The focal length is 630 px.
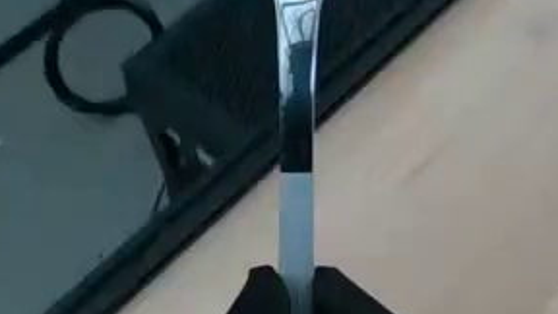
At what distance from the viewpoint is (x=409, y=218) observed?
1.141 feet

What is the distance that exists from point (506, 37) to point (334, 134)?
0.133m

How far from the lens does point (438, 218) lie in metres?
0.347

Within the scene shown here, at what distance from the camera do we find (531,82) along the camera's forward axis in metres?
0.394

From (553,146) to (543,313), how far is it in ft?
0.331

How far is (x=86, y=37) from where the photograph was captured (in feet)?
5.200

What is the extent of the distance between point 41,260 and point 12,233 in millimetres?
103

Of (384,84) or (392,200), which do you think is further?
(384,84)

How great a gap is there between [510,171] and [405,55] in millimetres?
101

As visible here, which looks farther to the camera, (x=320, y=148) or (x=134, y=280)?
(x=320, y=148)

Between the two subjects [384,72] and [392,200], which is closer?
[392,200]

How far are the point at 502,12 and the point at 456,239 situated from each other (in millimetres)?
170

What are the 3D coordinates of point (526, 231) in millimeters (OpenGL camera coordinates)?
(130, -40, -340)

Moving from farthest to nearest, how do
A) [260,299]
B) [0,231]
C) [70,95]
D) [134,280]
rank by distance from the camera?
[70,95] > [0,231] > [134,280] > [260,299]

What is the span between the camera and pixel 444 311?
1.046ft

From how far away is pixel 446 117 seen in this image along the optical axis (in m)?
0.383

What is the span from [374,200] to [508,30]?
0.154m

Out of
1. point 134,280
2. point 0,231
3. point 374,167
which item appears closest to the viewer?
point 134,280

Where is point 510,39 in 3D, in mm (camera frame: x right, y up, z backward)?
(146, 74, -412)

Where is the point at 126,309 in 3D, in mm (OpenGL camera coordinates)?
(-81, -81, -325)

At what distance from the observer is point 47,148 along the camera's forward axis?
1.414 m

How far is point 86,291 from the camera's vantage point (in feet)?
1.034

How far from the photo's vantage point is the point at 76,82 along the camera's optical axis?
1511 millimetres
